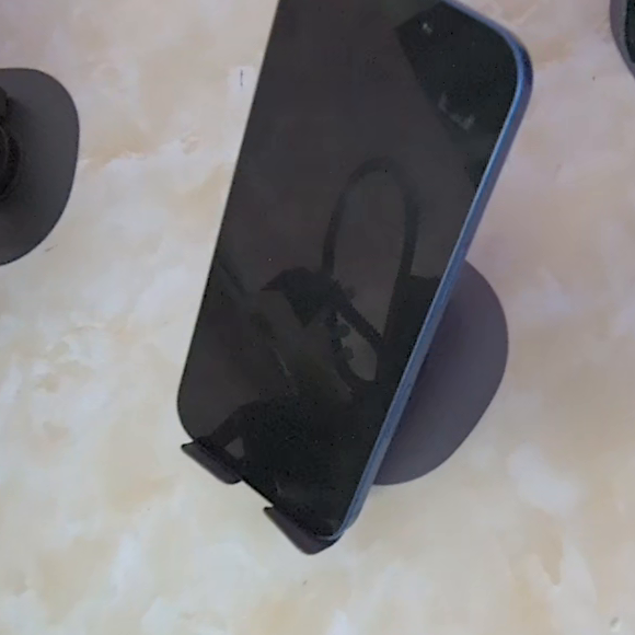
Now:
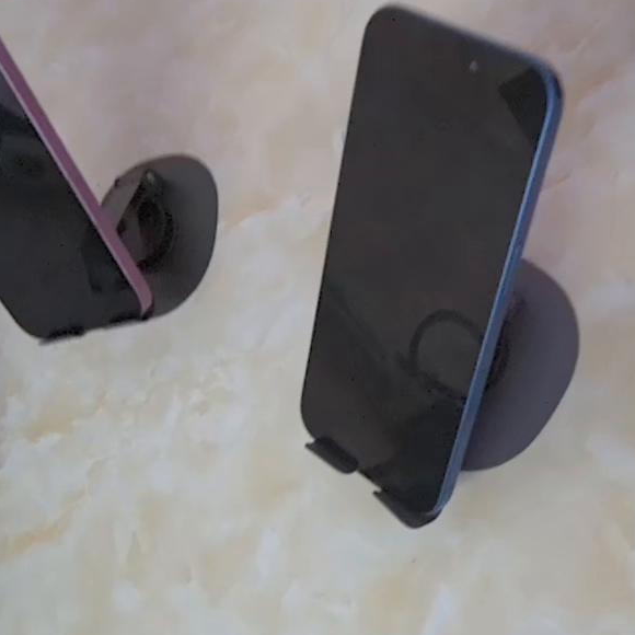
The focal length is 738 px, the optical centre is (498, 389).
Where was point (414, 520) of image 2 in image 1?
[311, 543]
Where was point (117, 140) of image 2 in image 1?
out of view
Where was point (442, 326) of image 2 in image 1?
[357, 319]
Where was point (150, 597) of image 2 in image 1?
out of view
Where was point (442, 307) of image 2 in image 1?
[365, 307]
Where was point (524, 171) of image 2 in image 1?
[480, 163]
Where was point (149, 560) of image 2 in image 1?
out of view
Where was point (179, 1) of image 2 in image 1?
out of view
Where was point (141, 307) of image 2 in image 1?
out of view
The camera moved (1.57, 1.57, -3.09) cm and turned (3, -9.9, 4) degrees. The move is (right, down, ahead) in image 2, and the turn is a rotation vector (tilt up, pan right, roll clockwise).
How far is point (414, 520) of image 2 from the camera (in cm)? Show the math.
Same point in image 1: (311, 543)
Lens distortion: small, but non-square pixels can throw off triangulation
Depth by eye ≈ 26.0 cm
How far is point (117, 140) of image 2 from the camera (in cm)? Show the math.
Same point in image 1: out of view, so can't triangulate
Depth by eye ≈ 39.8 cm
